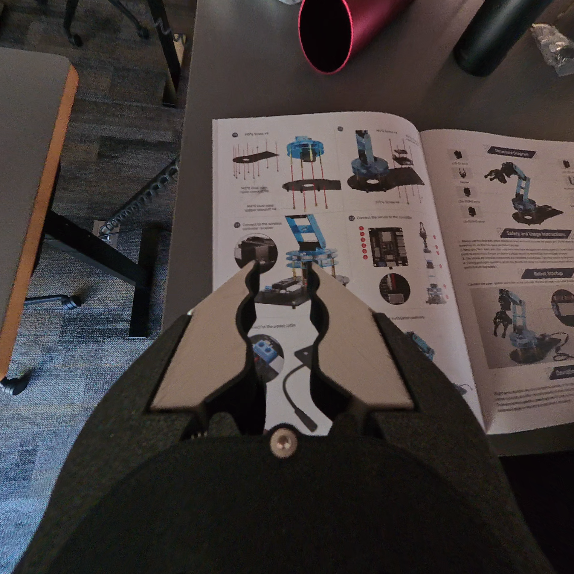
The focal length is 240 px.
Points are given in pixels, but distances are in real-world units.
the spot at pixel (7, 490) to the spot at pixel (542, 387) dist: 170 centimeters
greater camera distance (the spot at pixel (227, 52), the spot at pixel (542, 387)): The spot at pixel (227, 52)
the spot at pixel (295, 118) range from camera: 22 centimeters
nearest pick (the spot at pixel (7, 490), the spot at pixel (550, 35)): The spot at pixel (550, 35)
far object the spot at pixel (480, 257) vs the spot at pixel (527, 160): The spot at pixel (527, 160)
spatial distance the spot at pixel (227, 52) to the spot at pixel (295, 118): 10 centimeters
